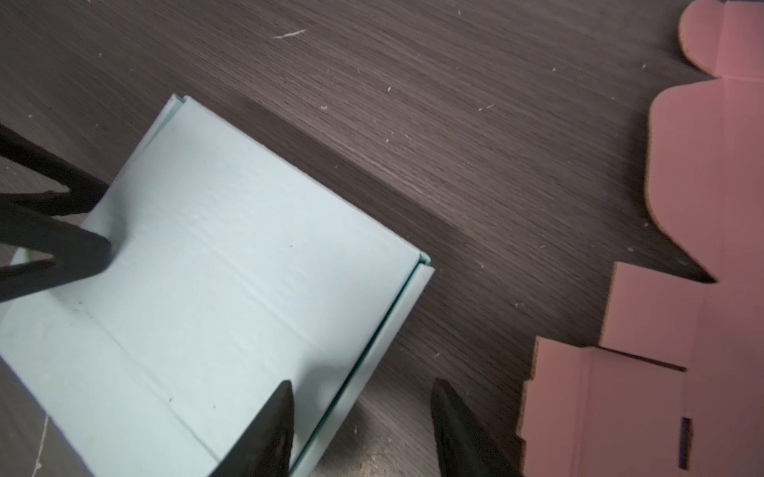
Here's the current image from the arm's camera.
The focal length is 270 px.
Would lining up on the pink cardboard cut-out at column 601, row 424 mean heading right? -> Yes
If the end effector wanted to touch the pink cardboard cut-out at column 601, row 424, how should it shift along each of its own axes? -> 0.110 meters right, then 0.038 meters down, then 0.011 meters forward.
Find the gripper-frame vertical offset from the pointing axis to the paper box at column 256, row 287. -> 0.021 meters up.
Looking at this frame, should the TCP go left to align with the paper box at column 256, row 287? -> Yes
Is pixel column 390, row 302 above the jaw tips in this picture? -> Yes.
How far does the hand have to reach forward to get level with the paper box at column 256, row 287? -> 0.031 meters forward.
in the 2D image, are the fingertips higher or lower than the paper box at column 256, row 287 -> Lower.
